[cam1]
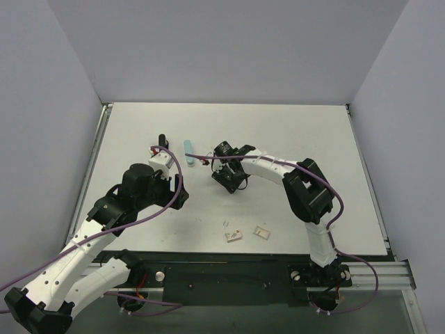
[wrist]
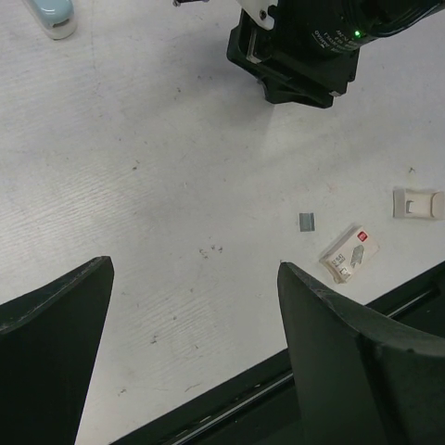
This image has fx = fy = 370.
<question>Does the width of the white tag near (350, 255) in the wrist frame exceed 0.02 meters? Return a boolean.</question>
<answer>True</answer>
